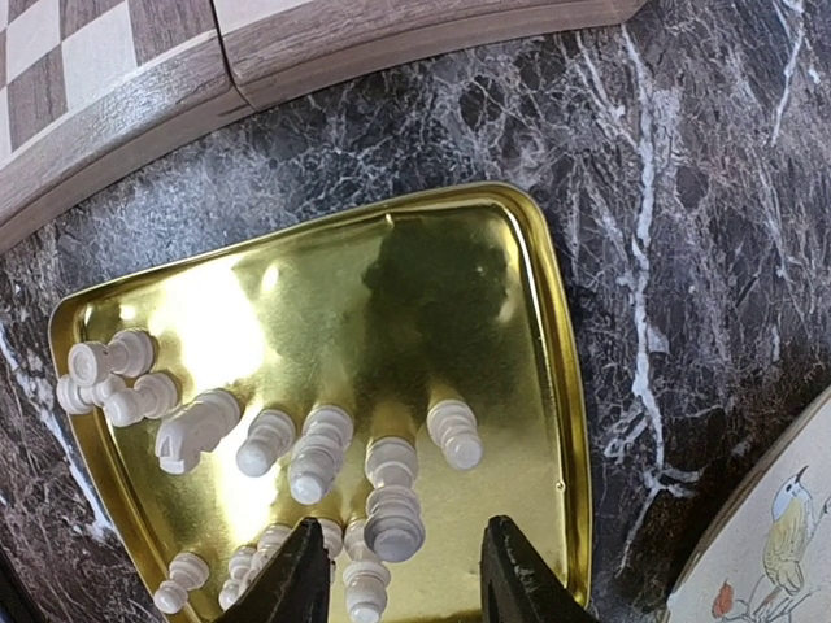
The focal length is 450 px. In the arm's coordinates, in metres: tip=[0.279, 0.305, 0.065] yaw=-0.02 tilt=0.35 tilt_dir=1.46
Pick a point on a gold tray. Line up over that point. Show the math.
Gold tray: pixel (326, 299)
Going straight down, the gripper lands at: (404, 526)
Error right in the picture ~ -0.022 m
Error up in the picture ~ 0.053 m
Picture right, in the arm's axes = (cos(yaw), sin(yaw)) = (cos(-0.02), sin(-0.02)) = (1.000, -0.020)
Picture up, in the arm's axes = (-sin(yaw), cos(yaw)) = (0.020, 1.000)
Move = error right * picture right + error up * picture up = -0.022 * (1.000, -0.020) + 0.053 * (0.020, 1.000) = (-0.021, 0.053) m
New position = tip + move = (0.279, 0.305) + (-0.021, 0.053) = (0.258, 0.358) m
Length of the move = sqrt((-0.021)**2 + 0.053**2) = 0.057 m
Lined up already (within 0.02 m)? 0.057 >= 0.02, so no
